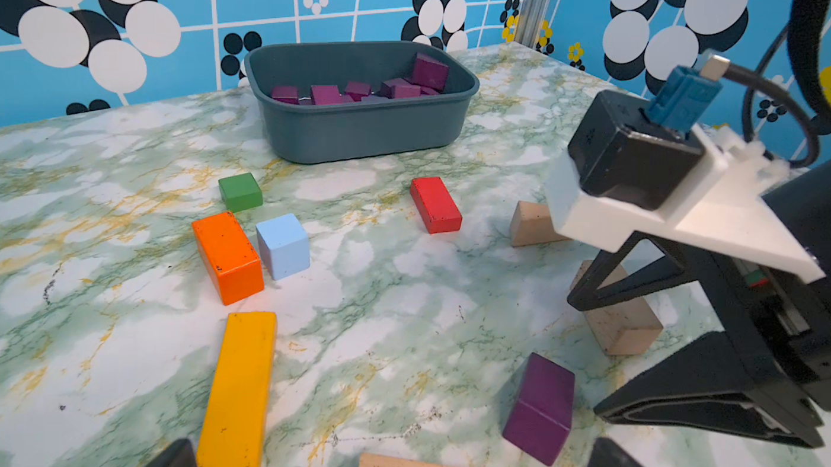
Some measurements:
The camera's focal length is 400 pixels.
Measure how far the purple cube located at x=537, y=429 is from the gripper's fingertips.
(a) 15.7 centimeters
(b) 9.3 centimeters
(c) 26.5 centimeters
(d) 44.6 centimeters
(a)

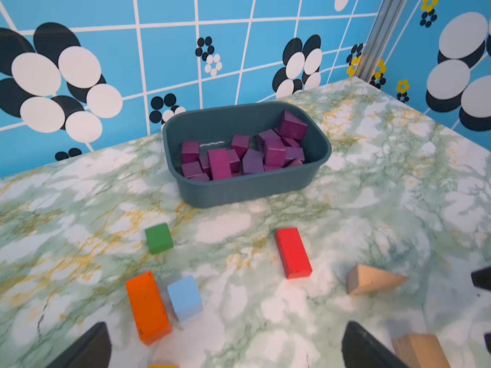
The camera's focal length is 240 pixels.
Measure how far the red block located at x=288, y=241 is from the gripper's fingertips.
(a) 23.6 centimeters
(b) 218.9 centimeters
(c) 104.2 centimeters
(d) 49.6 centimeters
(a)

